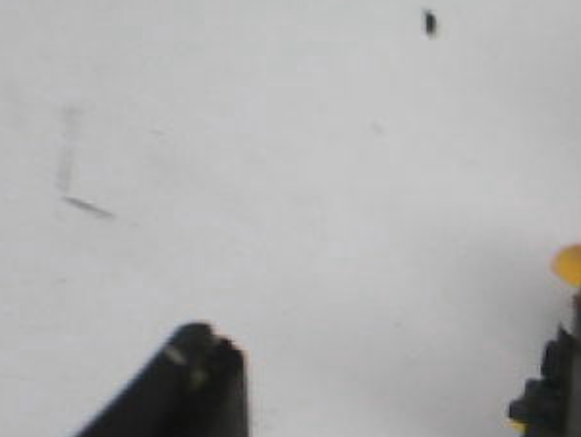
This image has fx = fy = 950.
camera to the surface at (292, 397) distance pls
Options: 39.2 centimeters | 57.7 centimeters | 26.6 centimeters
26.6 centimeters
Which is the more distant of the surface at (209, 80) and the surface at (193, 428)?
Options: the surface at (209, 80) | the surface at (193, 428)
the surface at (209, 80)
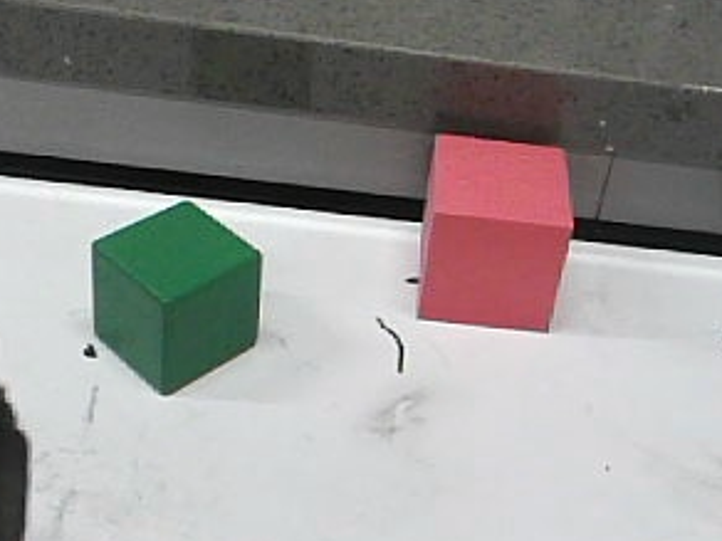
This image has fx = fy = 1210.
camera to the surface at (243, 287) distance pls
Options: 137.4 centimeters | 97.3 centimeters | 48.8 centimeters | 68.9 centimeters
48.8 centimeters
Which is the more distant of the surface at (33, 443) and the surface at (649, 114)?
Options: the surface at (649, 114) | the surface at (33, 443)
the surface at (649, 114)
